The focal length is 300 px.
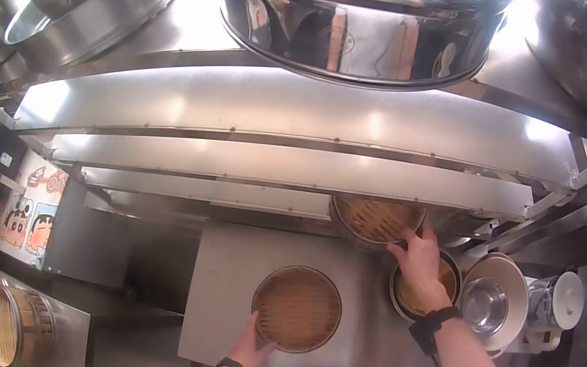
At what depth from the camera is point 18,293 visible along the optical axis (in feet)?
1.594

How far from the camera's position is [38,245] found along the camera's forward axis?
2.584 feet

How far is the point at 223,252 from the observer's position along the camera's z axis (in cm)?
81.0

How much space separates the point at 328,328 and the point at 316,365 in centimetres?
56.9

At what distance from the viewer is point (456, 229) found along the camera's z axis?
699 millimetres

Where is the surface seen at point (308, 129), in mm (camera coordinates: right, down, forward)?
(21, -73, 408)

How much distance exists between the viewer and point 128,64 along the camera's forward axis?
0.797 metres

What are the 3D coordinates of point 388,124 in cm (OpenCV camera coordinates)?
(13.3, -8.3, 40.6)

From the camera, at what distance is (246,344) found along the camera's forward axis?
56.3 cm

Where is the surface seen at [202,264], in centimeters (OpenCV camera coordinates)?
(-25.1, 22.3, 79.1)

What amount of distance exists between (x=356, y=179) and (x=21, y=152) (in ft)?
4.518

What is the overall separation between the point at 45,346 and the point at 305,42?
0.844 metres

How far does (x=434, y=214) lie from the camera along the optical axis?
674 millimetres

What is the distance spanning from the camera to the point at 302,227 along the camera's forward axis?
866mm

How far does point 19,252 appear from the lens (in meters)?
0.775
